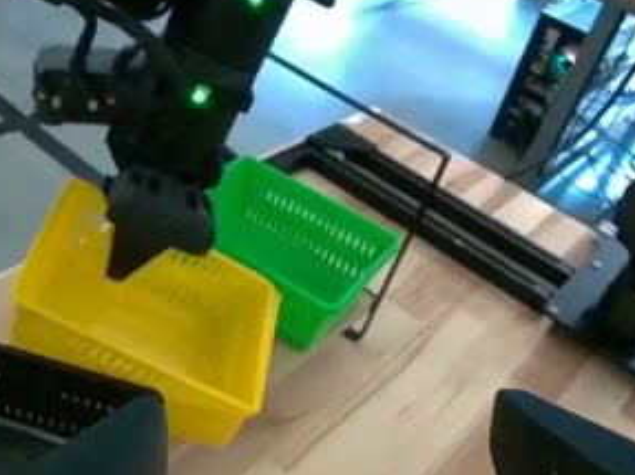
Does the camera see the surface at (x=540, y=58) at a greater distance than the surface at (x=51, y=144)? (Y/N) Answer: Y
How far away does the surface at (x=350, y=255) sit from the point where this was shot, in metres? Leave out the unit. Answer: 0.58
What's the distance from my viewpoint to the surface at (x=233, y=138), in metres? Leave out the unit. Answer: 2.55
Give me the direct distance from the surface at (x=233, y=138) to the surface at (x=226, y=317). I need it in metres. Leave out the unit. Answer: 2.09
Okay, the surface at (x=202, y=38) versus the surface at (x=363, y=7): which one's closer to the camera? Answer: surface at (x=202, y=38)
Is the surface at (x=226, y=317) less than 0.2 meters out from the lens? (Y/N) Answer: N
